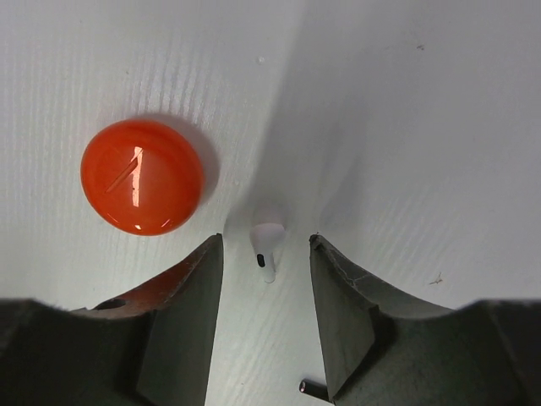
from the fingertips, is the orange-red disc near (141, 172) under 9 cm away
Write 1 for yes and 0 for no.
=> 1
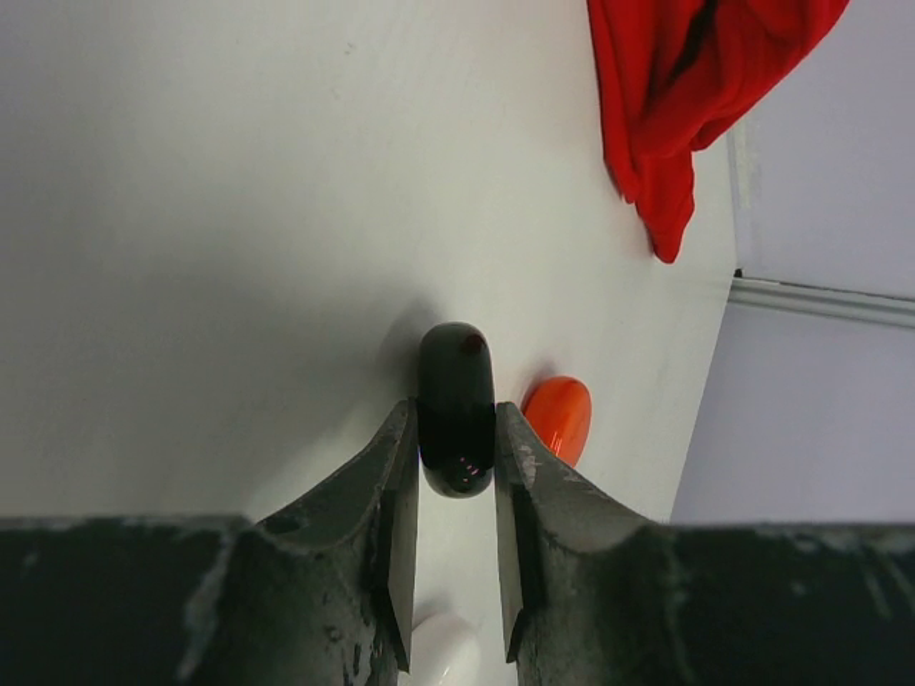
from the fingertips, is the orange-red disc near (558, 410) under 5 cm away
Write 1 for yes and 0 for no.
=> 0
